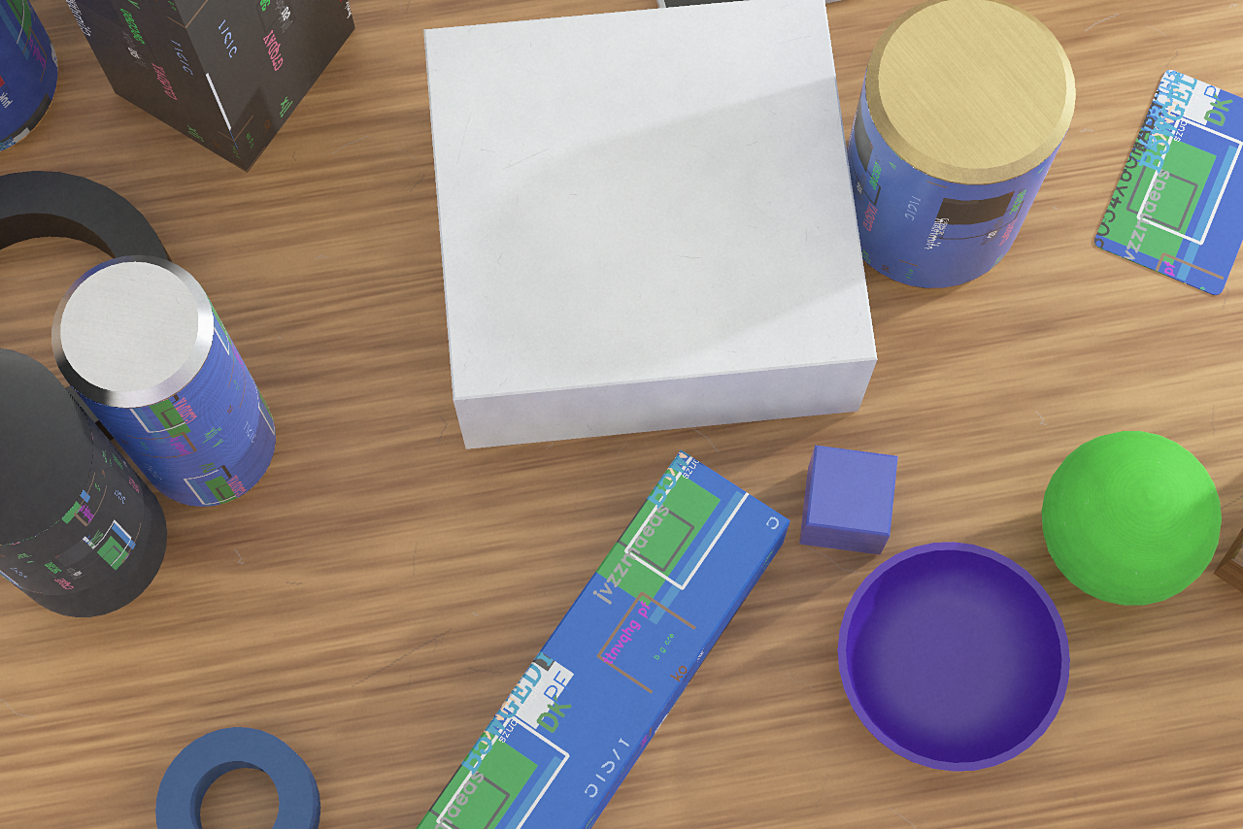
From this vantage point, how far off is the card at (1182, 186) in cm? Return JSON.
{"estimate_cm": 82.3}
Which one's further back, the can at (164, 379) or point (544, 630)? Return JSON.
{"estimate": "point (544, 630)"}
Distance, the block at (849, 500) to the can at (164, 379) in cm? Return JSON.
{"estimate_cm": 25.3}
distance from camera to the box at (646, 221) in cm? Return JSON.
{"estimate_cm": 75.0}
Estimate depth: the block at (849, 500). In cm, please. Return JSON.
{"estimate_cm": 75.3}
